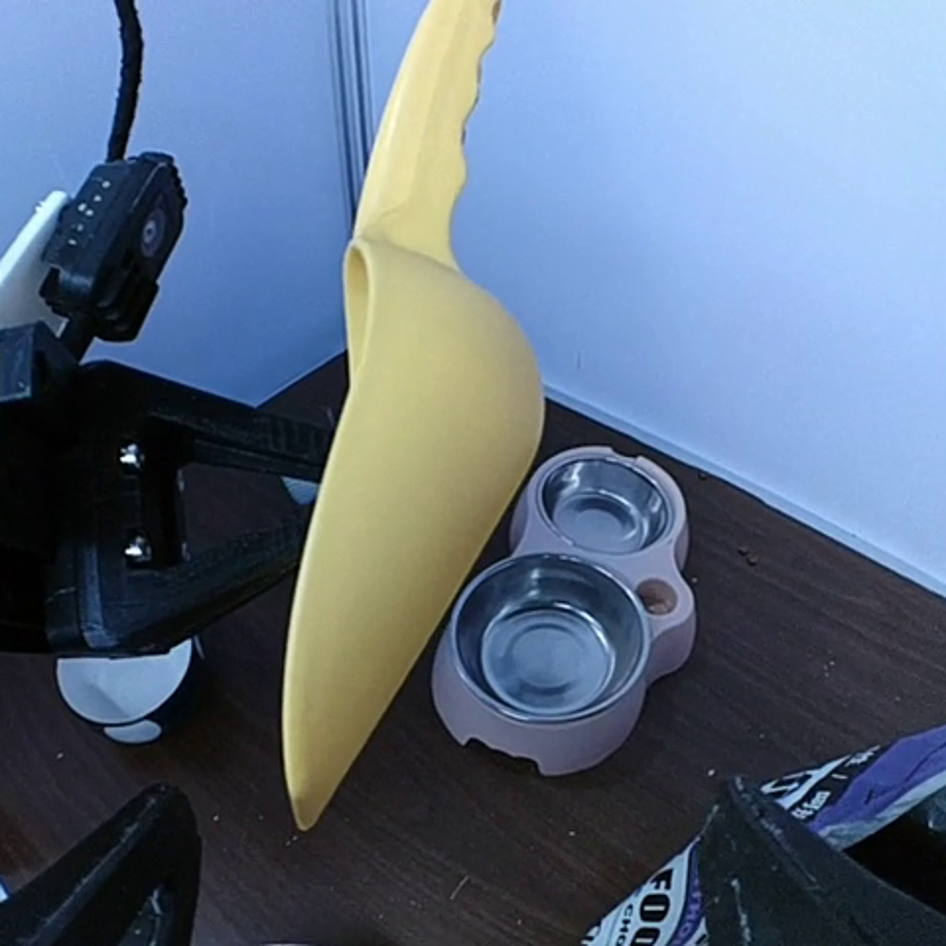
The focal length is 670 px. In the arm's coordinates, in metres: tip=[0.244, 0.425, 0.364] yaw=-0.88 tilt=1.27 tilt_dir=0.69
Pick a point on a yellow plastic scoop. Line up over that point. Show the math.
Yellow plastic scoop: at (438, 432)
Going straight down, the gripper lands: below the picture
Gap right in the picture ≈ -0.001 m
Gap up in the picture ≈ 0.054 m
Picture right, in the arm's axes = (cos(yaw), sin(yaw)) = (cos(-0.88), sin(-0.88)) = (0.637, -0.771)
Picture up, in the arm's axes = (-sin(yaw), cos(yaw)) = (0.771, 0.637)
Move = gap right × picture right + gap up × picture up = -0.001 × (0.637, -0.771) + 0.054 × (0.771, 0.637) = (0.041, 0.035) m
Target = tip + move = (0.244, 0.425) + (0.041, 0.035) = (0.285, 0.460) m
Length of the move = √(0.041² + 0.035²) = 0.054 m
Lined up to begin with (within 0.02 m)? 0.054 ≥ 0.02, so no
